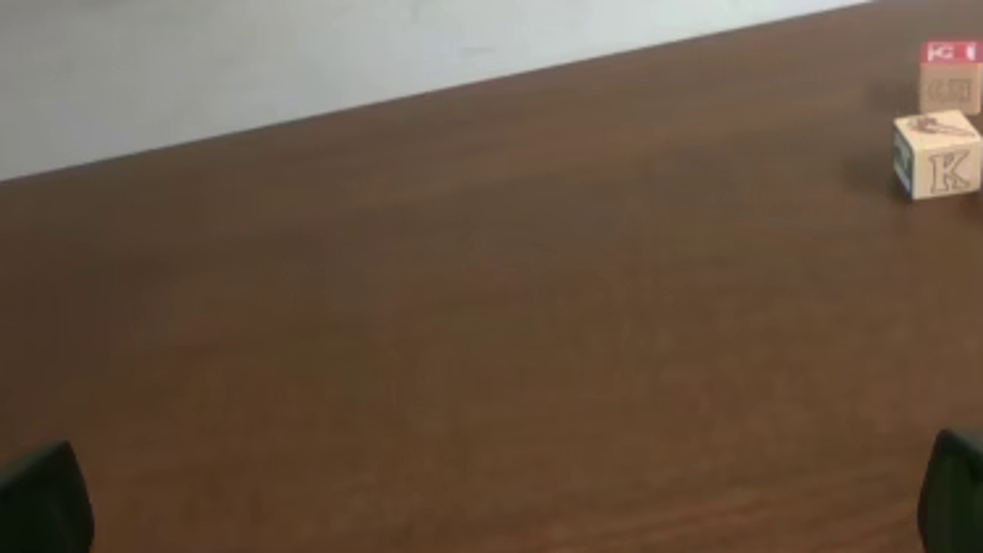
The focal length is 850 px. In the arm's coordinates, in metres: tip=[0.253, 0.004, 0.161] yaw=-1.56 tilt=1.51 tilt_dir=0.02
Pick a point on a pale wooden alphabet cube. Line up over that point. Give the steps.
Pale wooden alphabet cube: pixel (937, 140)
Where the gripper would land: below the image
Error right in the image: about 0.172 m
Error up in the image: about 0.281 m
Image right, in the arm's axes = (cos(yaw), sin(yaw)) = (cos(-1.56), sin(-1.56)) = (0.011, -1.000)
Image up, in the arm's axes = (-sin(yaw), cos(yaw)) = (1.000, 0.011)
Move = error right * image right + error up * image up = 0.172 * (0.011, -1.000) + 0.281 * (1.000, 0.011) = (0.283, -0.169) m
Target = tip + move = (0.253, 0.004) + (0.283, -0.169) = (0.536, -0.165) m
Length of the move = sqrt(0.283^2 + (-0.169)^2) = 0.330 m
Already lined up (within 0.02 m)? 0.330 >= 0.02, so no
